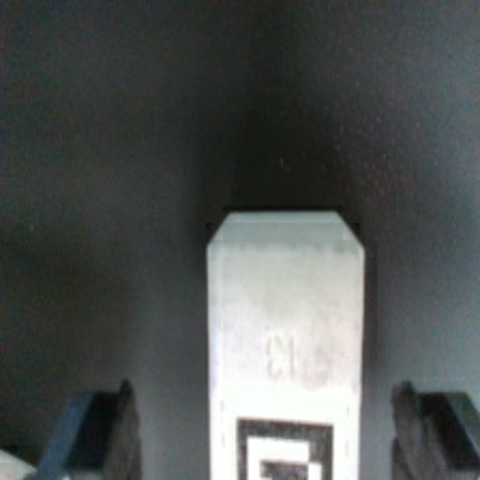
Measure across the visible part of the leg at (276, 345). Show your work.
True size ≈ 3.2 cm
Opposite edges: (208, 345), (361, 345)
Size in the image = 361 - 208 = 153 px
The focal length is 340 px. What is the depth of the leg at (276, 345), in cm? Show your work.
Depth = focal length × true size / size in the image = 340 × 3.2 / 153 = 7.1 cm
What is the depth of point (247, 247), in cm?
7.2
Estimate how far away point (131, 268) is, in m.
0.103
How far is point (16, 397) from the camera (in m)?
0.110
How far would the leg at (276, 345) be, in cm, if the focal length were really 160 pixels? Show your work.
Depth = focal length × true size / size in the image = 160 × 3.2 / 153 = 3.3 cm
